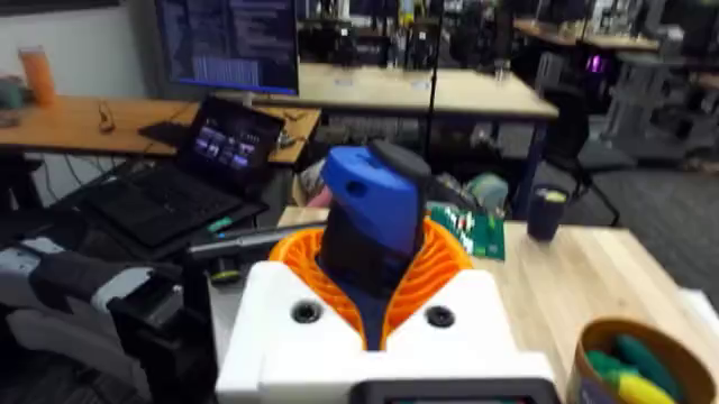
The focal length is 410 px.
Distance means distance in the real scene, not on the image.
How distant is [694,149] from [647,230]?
5.295 feet

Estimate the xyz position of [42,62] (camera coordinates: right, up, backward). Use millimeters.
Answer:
(-1405, 585, -1789)

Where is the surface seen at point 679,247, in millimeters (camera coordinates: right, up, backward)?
(1801, -294, -2347)

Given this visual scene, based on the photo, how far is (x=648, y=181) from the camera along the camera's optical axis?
314.2 centimetres

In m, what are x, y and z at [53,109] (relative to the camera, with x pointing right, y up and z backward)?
(-1.329, 0.372, -1.752)

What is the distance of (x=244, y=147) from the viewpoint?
992mm

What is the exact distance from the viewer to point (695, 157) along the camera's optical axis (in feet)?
11.125

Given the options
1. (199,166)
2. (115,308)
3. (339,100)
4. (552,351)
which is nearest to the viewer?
(115,308)

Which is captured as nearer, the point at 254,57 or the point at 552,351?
the point at 552,351

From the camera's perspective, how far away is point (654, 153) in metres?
3.418

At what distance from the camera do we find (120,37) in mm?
2818

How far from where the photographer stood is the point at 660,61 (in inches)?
134.34

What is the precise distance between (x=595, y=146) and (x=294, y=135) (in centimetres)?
196.9

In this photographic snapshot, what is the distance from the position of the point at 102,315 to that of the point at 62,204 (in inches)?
99.01

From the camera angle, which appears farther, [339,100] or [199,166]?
[339,100]

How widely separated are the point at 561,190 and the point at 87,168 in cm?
284.1

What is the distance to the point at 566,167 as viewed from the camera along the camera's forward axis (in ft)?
7.584

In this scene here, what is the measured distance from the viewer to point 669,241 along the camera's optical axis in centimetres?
239.1

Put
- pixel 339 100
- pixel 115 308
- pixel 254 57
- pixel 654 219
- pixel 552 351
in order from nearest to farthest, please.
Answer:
pixel 115 308 → pixel 552 351 → pixel 254 57 → pixel 339 100 → pixel 654 219

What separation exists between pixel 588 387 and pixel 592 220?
244.7 cm

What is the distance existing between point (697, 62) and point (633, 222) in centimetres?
228.2

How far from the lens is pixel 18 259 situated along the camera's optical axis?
0.425 m
